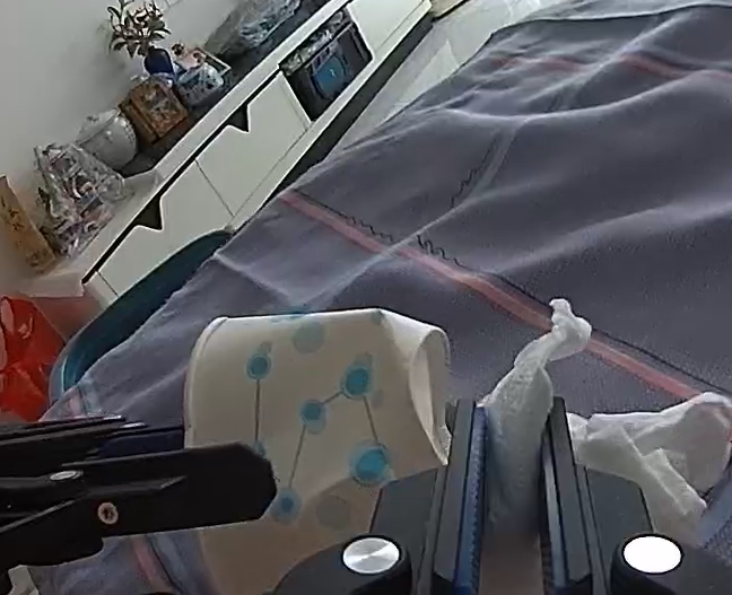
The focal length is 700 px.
### Guess how far point (10, 407) is from the lens.
A: 1.60 meters
B: 3.19 meters
A

### How far away does point (395, 243) sit from the point where this was shot?
A: 0.08 meters
B: 0.16 meters
C: 0.30 meters
C

### How far is point (214, 54) from me, looking through this camera?
A: 1.18 meters
B: 2.30 meters
B

